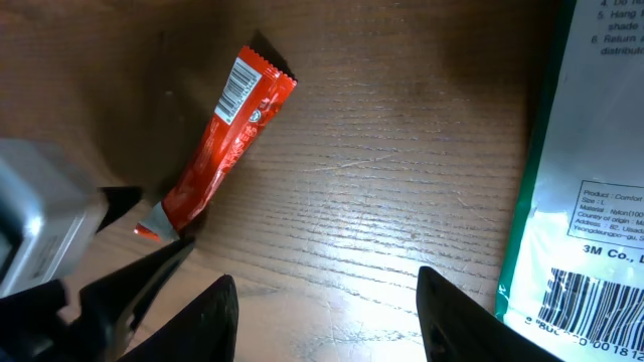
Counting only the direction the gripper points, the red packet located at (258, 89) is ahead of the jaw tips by 4.1 in.
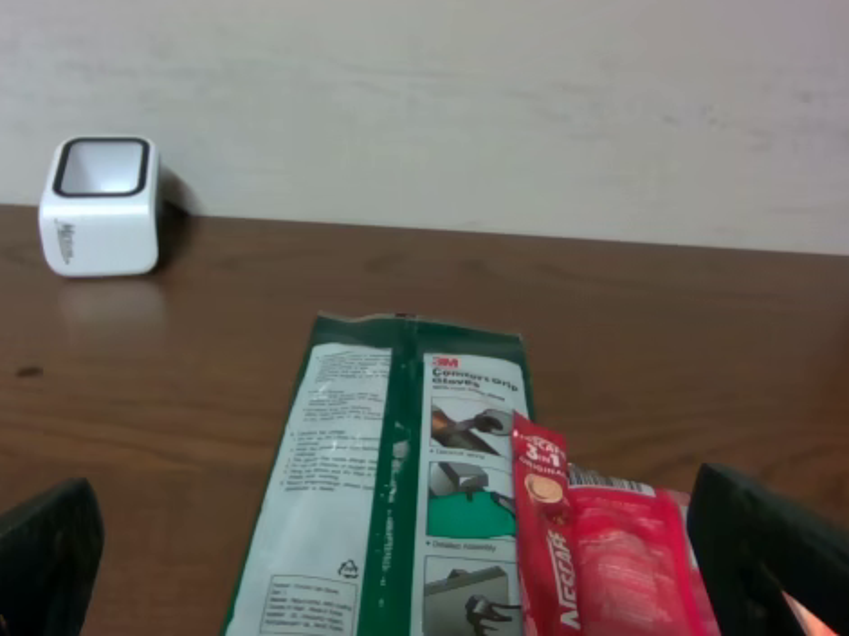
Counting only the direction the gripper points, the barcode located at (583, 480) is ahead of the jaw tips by 6.0 in.
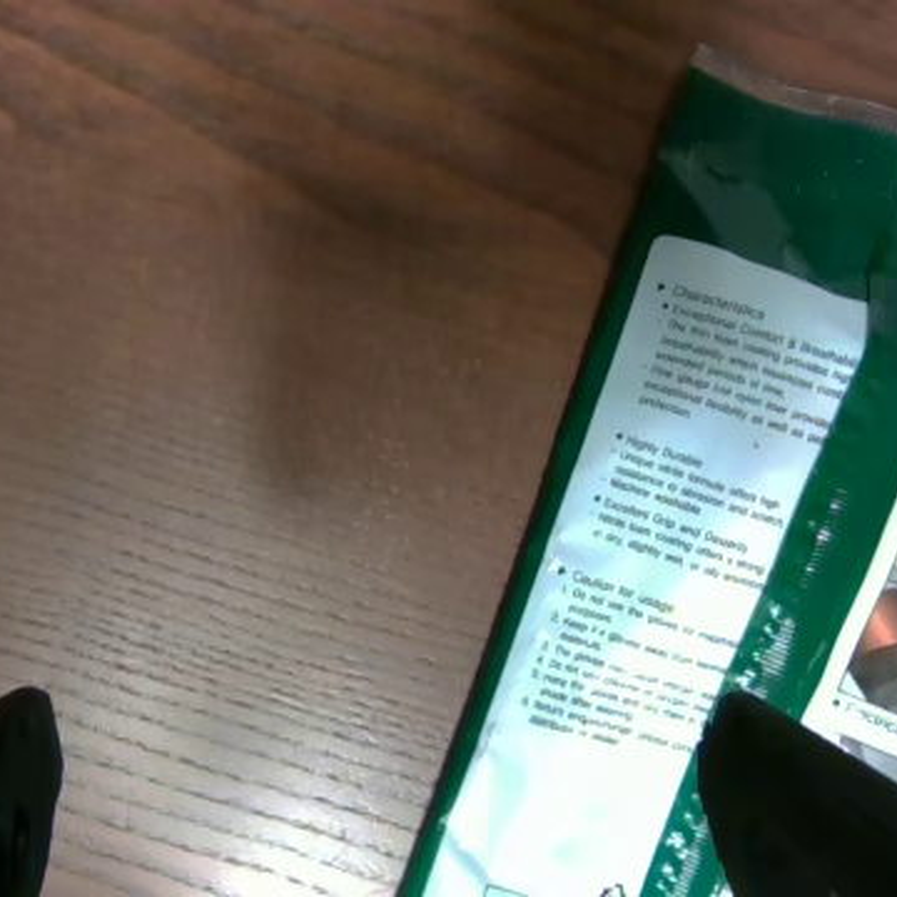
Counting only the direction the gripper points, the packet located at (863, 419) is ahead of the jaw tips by 3.6 in.
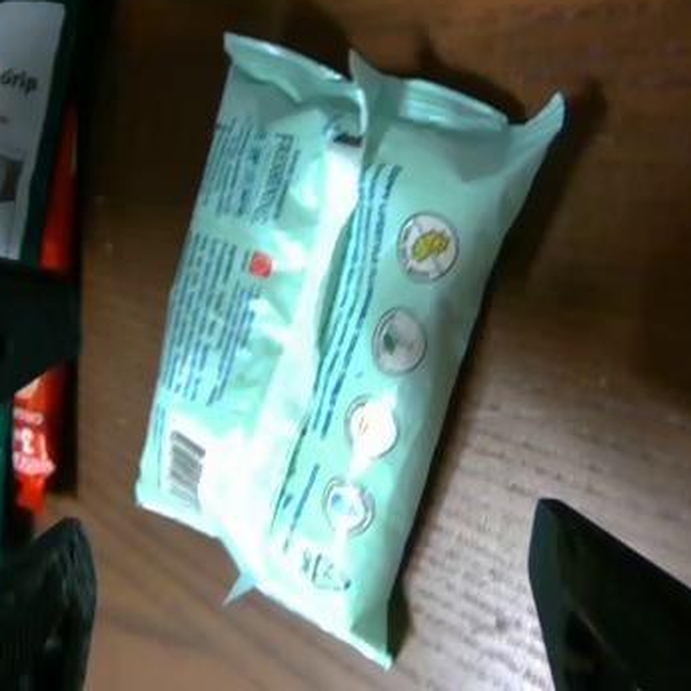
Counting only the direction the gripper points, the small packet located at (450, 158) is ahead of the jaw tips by 2.1 in.
